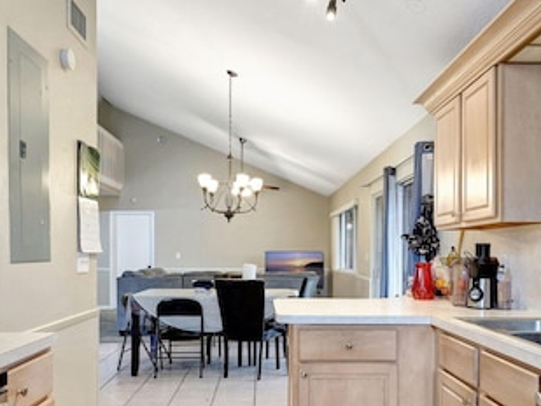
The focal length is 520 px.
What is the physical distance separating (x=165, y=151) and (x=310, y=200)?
10.1ft

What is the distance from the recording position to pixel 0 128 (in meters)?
1.96

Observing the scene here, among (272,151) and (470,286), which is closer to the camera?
(470,286)

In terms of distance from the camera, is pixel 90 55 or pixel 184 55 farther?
pixel 184 55

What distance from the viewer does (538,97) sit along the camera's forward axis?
237cm

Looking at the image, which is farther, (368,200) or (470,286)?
(368,200)

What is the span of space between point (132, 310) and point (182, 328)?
51 cm

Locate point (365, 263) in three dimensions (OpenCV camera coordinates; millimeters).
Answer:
(1285, 838, 6970)

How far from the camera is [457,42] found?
2.90 m

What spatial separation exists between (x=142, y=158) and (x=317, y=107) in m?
6.21

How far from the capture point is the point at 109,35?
240 inches

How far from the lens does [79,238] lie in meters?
2.72

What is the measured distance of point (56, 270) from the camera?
2.43 meters

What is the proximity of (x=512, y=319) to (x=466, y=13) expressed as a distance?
1.49 metres

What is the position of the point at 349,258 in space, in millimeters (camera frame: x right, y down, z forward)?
(1332, 954, 8682)

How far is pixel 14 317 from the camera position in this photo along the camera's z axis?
2.01 m

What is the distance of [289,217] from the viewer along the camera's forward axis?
10.6m

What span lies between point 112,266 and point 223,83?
5.61 meters

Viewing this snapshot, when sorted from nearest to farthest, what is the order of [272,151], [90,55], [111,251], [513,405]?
[513,405] < [90,55] < [272,151] < [111,251]

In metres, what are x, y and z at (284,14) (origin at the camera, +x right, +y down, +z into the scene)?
(0.10, -1.22, 3.60)

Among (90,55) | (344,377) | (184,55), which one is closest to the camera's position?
(344,377)

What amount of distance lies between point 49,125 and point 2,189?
566 mm

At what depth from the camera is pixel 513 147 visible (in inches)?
91.4
